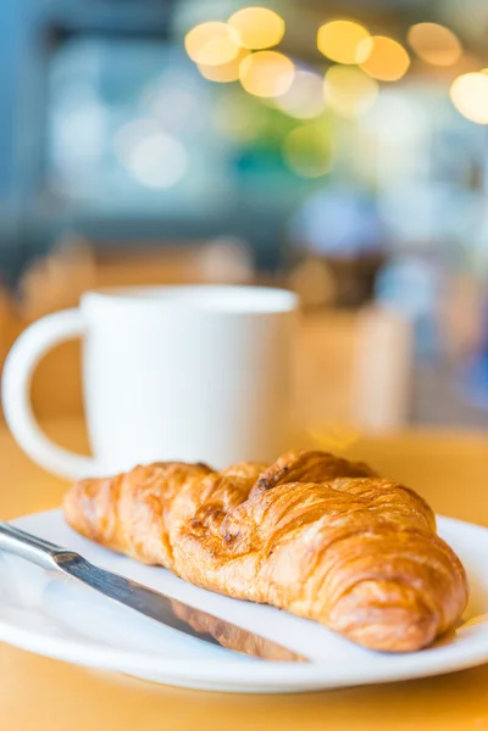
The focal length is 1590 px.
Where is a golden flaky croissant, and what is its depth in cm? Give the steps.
Position in the image: (288, 542)
Opposite edges: (68, 491), (464, 582)
Span in pixels = √((464 - 68)² + (582 - 491)²) = 406 px
Actual span ≈ 14.0 cm
Depth = focal length × actual span / span in pixels = 1590 × 14.0 / 406 = 54.8 cm
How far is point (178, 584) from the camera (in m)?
0.554
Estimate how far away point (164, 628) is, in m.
0.544
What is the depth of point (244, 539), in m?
0.550
